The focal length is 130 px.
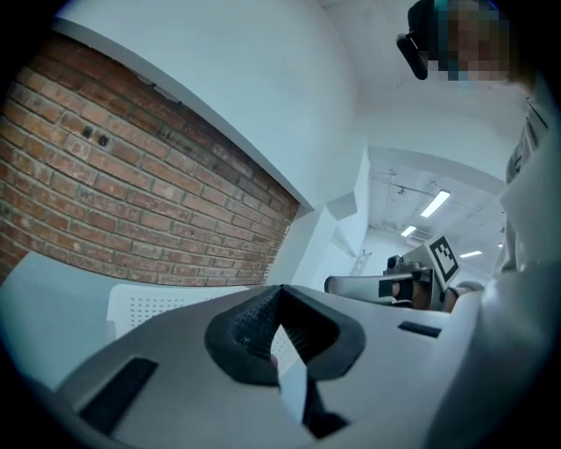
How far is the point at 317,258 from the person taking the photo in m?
1.072

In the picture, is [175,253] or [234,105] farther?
[175,253]

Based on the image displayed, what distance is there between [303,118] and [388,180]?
296.0cm

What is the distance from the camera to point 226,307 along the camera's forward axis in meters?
0.067

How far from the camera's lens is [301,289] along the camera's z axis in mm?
95

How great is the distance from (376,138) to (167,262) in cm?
166.1

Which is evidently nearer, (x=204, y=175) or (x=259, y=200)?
(x=204, y=175)

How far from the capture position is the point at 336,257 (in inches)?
103.66

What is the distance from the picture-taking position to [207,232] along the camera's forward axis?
54.1 cm

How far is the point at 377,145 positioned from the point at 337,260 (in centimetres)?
257.1

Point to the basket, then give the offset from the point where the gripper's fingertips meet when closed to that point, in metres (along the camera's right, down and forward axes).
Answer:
(166, 302), offset (-0.258, 0.123, 0.100)

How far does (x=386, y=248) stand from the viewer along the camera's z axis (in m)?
4.997

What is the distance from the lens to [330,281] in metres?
0.148

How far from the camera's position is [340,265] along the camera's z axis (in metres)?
3.301

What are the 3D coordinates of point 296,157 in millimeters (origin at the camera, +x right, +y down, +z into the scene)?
(79, -327, 626)

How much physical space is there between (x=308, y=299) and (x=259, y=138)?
1.707 feet

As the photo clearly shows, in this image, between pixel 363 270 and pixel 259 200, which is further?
pixel 363 270

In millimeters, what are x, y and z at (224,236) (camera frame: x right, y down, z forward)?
(-273, 69, 614)
